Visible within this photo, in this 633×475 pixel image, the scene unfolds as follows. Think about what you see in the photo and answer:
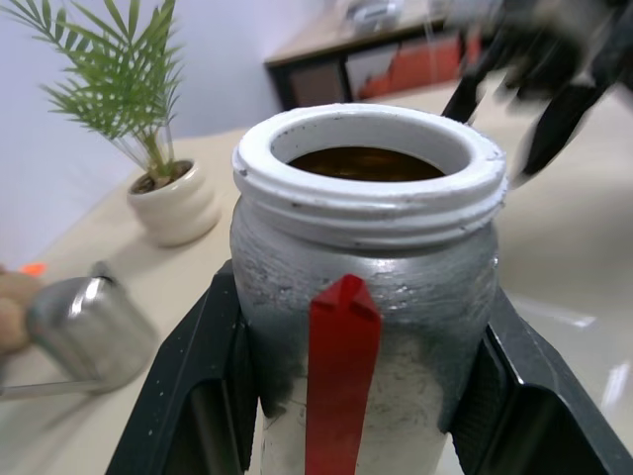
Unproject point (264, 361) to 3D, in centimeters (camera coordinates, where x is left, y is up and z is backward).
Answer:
(0.9, -2.1, -6.6)

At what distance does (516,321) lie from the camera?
2.62 inches

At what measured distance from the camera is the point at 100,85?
1.215 ft

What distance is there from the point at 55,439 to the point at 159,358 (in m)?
0.323

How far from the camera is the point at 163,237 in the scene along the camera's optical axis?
18.05 inches

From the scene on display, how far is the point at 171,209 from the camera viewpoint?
44.0 cm

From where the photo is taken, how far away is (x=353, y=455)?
0.067 metres

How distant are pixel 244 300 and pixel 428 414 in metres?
0.036

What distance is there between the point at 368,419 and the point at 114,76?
1.373 feet

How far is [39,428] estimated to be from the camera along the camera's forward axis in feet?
1.008

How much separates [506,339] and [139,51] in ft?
1.477

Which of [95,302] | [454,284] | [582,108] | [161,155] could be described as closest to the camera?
[454,284]

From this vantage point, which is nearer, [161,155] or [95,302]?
[95,302]

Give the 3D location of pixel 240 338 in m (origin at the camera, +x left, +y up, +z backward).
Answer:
(0.013, -0.017, -0.064)

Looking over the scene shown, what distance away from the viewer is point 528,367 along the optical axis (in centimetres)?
5.8

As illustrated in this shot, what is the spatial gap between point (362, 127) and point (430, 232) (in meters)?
0.028

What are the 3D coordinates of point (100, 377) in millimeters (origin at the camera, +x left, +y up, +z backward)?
(172, -111, -304)

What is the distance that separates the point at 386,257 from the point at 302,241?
0.47 inches

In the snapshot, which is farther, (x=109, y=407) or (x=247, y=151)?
(x=109, y=407)

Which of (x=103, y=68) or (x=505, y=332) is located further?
(x=103, y=68)

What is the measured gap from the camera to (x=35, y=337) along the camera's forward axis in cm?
27.8

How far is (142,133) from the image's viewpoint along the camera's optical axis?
0.426 meters

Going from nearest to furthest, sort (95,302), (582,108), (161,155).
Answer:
1. (582,108)
2. (95,302)
3. (161,155)
